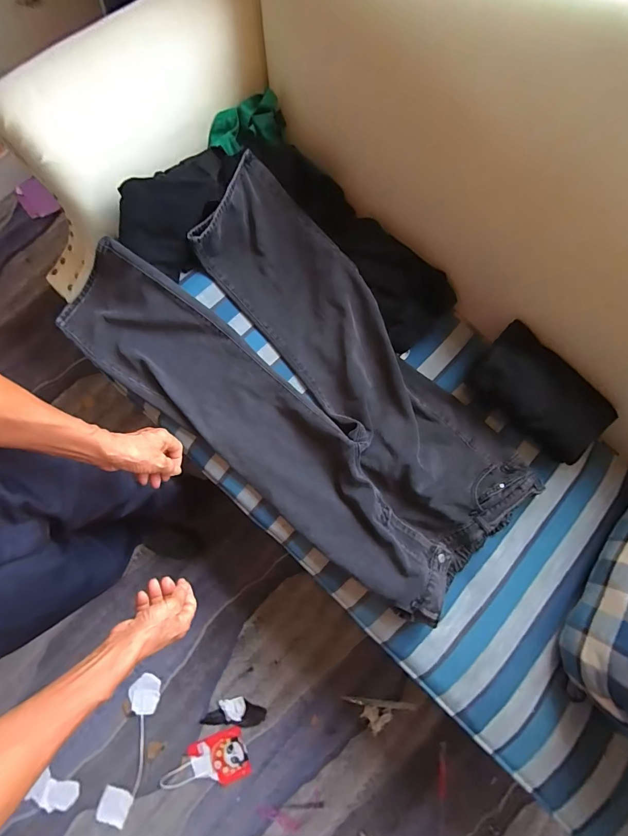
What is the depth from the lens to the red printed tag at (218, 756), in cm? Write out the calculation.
Opposite edges: (191, 768), (246, 750)
Real size parallel to the image plane ≈ 16.0 cm
Apparent size = √((246 - 191)² + (768 - 750)²) = 58 px
Focal length ≈ 360 px
Depth = focal length × real size / apparent size = 360 × 16.0 / 58 = 99.3 cm
